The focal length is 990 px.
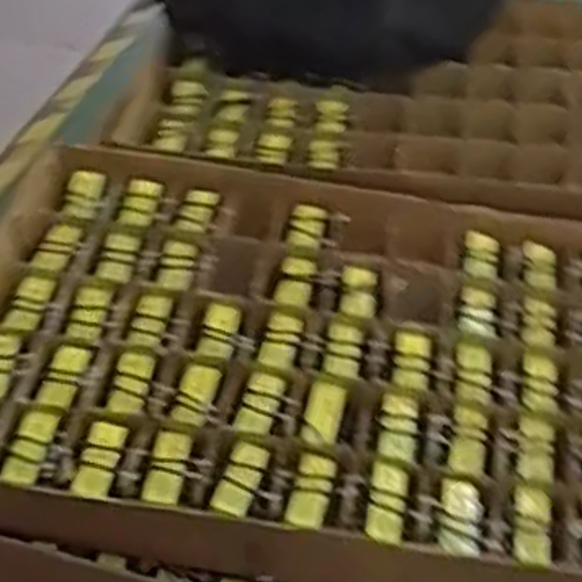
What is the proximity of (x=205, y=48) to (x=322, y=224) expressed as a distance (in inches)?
7.87

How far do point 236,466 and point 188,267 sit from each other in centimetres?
15.2

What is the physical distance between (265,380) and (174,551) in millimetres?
107

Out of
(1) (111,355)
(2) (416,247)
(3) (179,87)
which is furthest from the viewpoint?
(3) (179,87)

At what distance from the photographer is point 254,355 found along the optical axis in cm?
57.1

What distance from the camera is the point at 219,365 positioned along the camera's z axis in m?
0.566

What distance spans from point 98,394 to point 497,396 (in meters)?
0.222

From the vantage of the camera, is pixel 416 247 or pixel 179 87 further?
pixel 179 87

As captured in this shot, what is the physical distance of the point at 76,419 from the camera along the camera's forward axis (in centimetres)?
53.5

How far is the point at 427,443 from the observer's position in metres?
0.525

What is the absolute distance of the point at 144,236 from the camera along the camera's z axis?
635 millimetres

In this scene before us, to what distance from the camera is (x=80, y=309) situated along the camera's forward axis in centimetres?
59.1

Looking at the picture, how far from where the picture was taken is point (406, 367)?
563mm

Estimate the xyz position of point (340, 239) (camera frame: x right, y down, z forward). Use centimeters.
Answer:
(3.2, -3.2, 63.1)

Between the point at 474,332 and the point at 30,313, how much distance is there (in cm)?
26.3

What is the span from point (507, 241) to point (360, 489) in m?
0.219

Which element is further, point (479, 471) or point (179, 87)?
point (179, 87)

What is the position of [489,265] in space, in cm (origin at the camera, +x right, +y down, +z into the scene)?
(12.6, -1.6, 62.4)

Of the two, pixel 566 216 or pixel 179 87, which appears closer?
pixel 566 216

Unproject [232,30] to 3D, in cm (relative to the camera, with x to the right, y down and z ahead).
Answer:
(-4.3, -19.4, 75.5)

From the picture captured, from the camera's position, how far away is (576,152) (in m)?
0.692

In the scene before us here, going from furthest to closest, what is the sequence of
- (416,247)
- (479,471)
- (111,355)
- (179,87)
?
(179,87), (416,247), (111,355), (479,471)

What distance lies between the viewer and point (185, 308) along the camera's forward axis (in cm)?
59.7
